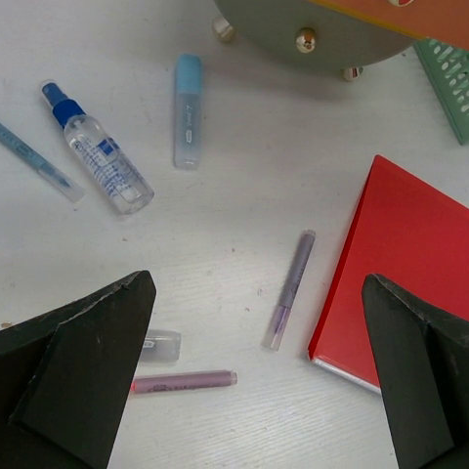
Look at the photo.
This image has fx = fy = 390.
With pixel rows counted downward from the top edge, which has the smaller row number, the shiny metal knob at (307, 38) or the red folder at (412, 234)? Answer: The shiny metal knob.
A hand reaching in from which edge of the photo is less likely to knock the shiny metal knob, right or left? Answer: Left.
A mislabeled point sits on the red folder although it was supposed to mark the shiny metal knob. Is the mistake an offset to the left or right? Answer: Right.
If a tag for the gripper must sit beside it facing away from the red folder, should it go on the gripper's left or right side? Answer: Left.
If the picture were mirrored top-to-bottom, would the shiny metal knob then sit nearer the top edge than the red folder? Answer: No.
